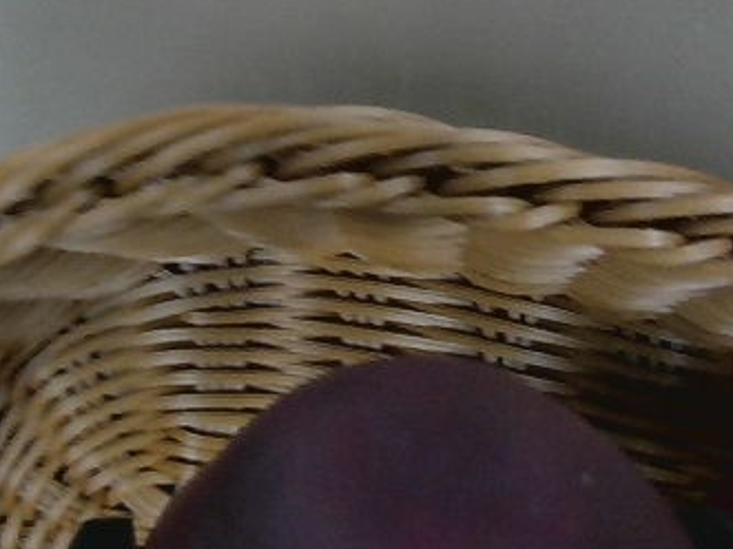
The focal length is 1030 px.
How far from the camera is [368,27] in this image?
0.234m

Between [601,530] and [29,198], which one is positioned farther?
[29,198]

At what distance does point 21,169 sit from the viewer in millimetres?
165

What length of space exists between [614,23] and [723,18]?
0.082 feet

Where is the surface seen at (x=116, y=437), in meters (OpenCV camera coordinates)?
(-0.057, 0.037, 0.238)

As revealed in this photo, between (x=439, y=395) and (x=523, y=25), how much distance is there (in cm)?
12.4

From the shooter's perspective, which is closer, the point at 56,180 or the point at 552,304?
the point at 56,180

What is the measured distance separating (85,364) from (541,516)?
0.135 metres

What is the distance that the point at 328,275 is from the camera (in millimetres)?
228

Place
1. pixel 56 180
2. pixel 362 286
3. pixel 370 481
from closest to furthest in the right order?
pixel 370 481 → pixel 56 180 → pixel 362 286

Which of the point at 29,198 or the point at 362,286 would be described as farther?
the point at 362,286

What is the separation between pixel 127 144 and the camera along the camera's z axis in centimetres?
16.4

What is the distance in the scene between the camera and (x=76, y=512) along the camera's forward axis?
0.791 ft

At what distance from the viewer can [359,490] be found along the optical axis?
0.414 ft

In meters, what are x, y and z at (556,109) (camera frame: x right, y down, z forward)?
(0.044, -0.039, 0.240)

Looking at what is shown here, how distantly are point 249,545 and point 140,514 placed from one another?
12.6 cm

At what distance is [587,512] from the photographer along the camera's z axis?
0.421ft

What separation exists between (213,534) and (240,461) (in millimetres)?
11

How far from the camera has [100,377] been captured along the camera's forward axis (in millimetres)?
234

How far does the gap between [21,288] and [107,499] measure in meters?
0.069

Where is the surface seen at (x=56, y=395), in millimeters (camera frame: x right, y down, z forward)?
(-70, 27, 232)

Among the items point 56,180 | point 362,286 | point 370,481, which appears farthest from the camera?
point 362,286

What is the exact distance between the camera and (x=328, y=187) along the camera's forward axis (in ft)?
0.543
